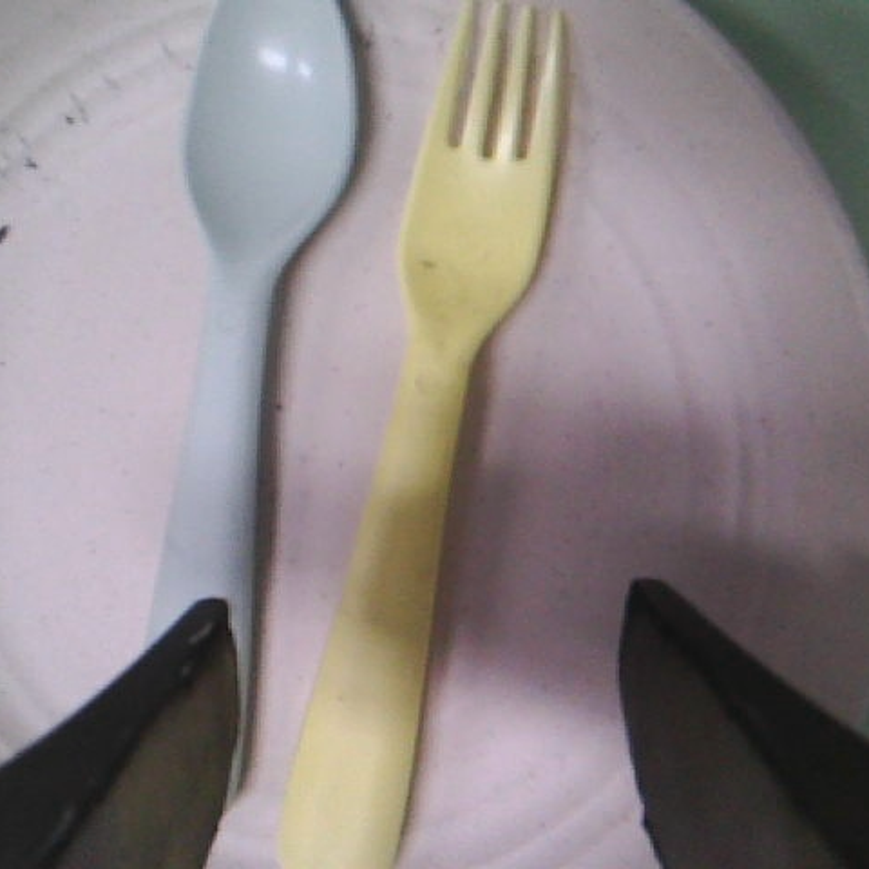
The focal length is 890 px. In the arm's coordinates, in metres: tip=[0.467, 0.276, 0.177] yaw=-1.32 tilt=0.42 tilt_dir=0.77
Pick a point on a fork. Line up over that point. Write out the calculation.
Fork: at (429, 455)
Spot straight below the gripper: (498, 593)
Gap right in the image ≈ -0.009 m
Gap up in the image ≈ 0.025 m
Image right, in the arm's axes = (cos(yaw), sin(yaw)) = (cos(-1.32), sin(-1.32)) = (0.248, -0.969)
Image up, in the arm's axes = (-sin(yaw), cos(yaw)) = (0.969, 0.248)
Move = gap right * image right + gap up * image up = -0.009 * (0.248, -0.969) + 0.025 * (0.969, 0.248) = (0.022, 0.015) m
Target = tip + move = (0.467, 0.276) + (0.022, 0.015) = (0.489, 0.291) m
Distance to move = sqrt(0.022^2 + 0.015^2) = 0.027 m
Lined up to begin with (within 0.02 m)? 0.027 >= 0.02, so no
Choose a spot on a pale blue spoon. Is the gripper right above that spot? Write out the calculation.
Pale blue spoon: at (252, 274)
Spot straight below the gripper: (498, 593)
Gap right in the image ≈ -0.039 m
Gap up in the image ≈ 0.057 m
Image right, in the arm's axes = (cos(yaw), sin(yaw)) = (cos(-1.32), sin(-1.32)) = (0.248, -0.969)
Image up, in the arm's axes = (-sin(yaw), cos(yaw)) = (0.969, 0.248)
Move = gap right * image right + gap up * image up = -0.039 * (0.248, -0.969) + 0.057 * (0.969, 0.248) = (0.046, 0.052) m
Target = tip + move = (0.467, 0.276) + (0.046, 0.052) = (0.513, 0.328) m
Distance to move = sqrt(0.046^2 + 0.052^2) = 0.069 m
Lined up (within 0.02 m)? 0.069 >= 0.02, so no
